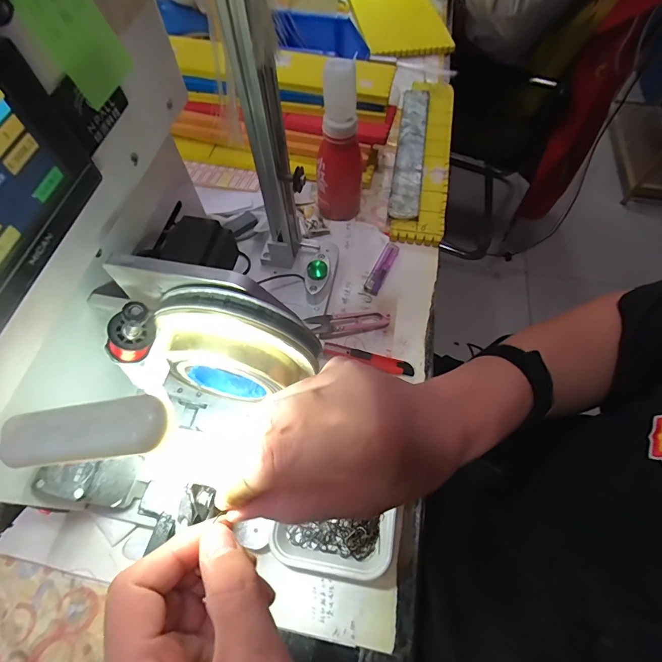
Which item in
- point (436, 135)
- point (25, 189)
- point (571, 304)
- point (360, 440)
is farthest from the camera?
point (571, 304)

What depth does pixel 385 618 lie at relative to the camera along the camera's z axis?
335mm

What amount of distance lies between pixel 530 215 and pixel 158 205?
124.6 cm

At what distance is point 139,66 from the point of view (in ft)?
0.963

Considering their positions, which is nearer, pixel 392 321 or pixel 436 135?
pixel 392 321

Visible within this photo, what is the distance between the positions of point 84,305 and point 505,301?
1.330m

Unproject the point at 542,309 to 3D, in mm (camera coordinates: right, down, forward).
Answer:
(856, -87, 1575)

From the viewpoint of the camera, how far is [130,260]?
0.250 metres

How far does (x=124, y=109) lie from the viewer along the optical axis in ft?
0.934

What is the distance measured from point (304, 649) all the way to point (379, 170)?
1.938 feet

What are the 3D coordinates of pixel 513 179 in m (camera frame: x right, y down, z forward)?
(0.543, -0.451, 1.158)

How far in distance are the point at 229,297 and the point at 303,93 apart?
0.416 m

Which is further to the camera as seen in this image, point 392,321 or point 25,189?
point 392,321

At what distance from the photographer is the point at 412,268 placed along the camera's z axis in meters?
0.504

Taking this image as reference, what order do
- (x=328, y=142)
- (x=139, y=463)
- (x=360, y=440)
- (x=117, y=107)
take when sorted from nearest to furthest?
(x=360, y=440) < (x=117, y=107) < (x=139, y=463) < (x=328, y=142)

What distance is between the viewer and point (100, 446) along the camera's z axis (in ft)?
0.526

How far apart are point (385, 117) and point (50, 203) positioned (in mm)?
458

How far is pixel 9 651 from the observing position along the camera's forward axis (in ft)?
1.072

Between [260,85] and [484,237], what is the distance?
113.2 centimetres

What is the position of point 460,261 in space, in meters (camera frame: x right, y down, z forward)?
(0.452, -0.243, 1.356)

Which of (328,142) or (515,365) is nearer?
(515,365)

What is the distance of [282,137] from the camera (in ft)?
1.186

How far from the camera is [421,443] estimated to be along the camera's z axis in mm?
216
